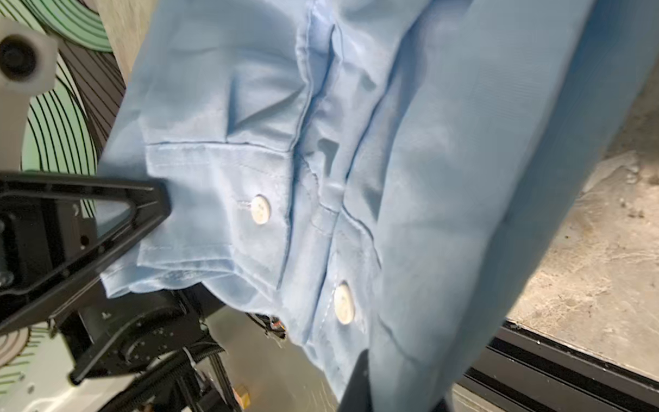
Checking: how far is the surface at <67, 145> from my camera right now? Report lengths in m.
It's 0.600 metres away.

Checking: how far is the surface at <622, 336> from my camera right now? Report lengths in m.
Depth: 0.139 metres.

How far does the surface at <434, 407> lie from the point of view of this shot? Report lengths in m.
Close to 0.075 metres.

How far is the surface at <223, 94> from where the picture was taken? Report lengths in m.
It's about 0.170 metres away.

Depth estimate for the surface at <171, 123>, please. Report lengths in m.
0.180 metres or so.

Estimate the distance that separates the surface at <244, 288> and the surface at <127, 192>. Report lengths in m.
I'd say 0.067 metres.

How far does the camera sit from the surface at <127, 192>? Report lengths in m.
Its depth is about 0.182 metres.

